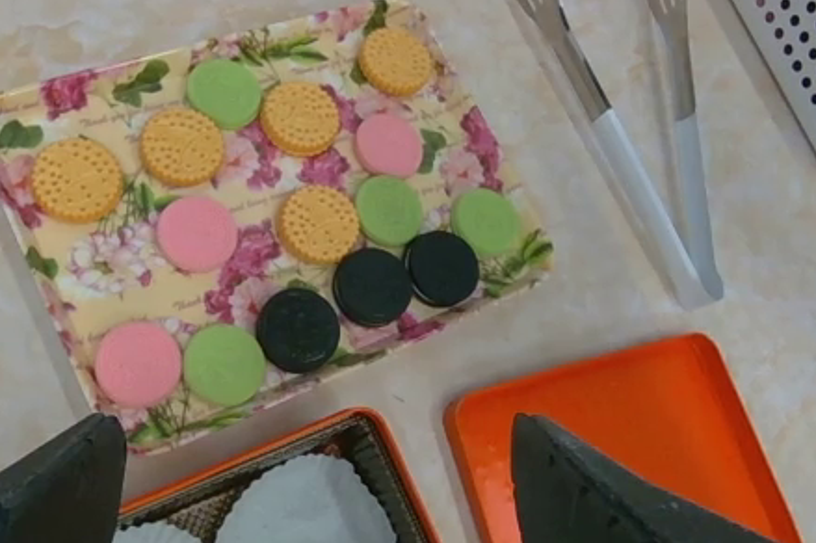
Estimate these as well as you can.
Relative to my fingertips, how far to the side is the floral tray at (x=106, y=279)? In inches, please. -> 4.4 in left
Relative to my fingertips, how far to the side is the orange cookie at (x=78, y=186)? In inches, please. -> 5.0 in left
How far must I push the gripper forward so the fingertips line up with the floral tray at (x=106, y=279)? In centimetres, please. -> 21.4 cm
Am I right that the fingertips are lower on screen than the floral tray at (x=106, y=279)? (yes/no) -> yes
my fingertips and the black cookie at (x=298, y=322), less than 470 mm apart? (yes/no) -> yes
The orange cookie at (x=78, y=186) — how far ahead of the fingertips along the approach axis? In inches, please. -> 9.9 in
